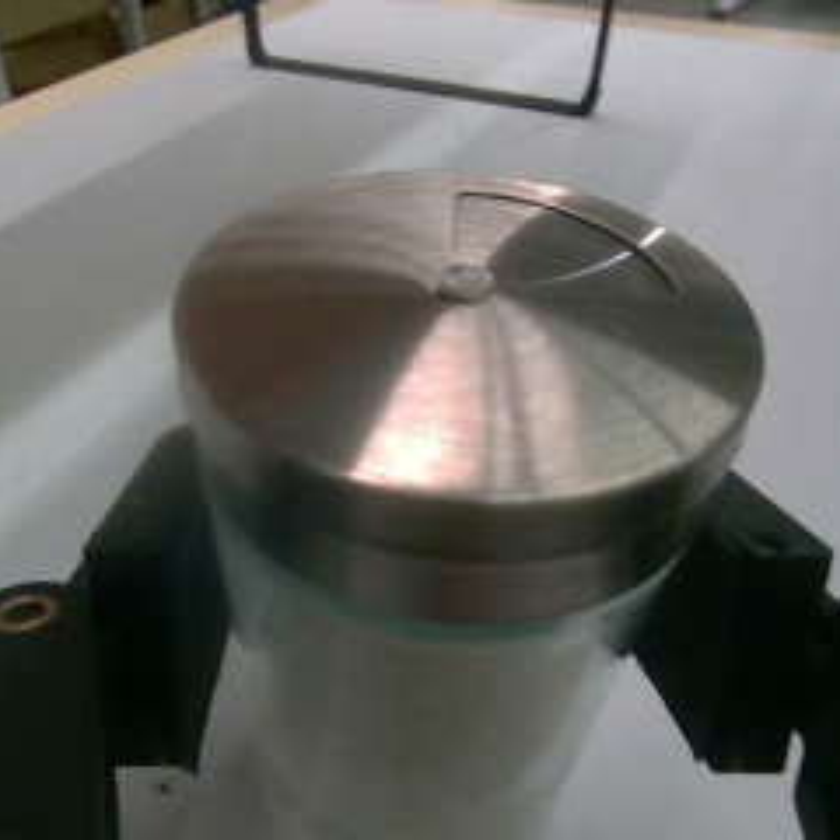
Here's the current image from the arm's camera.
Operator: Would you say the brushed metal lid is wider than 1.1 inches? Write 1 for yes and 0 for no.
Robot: 1
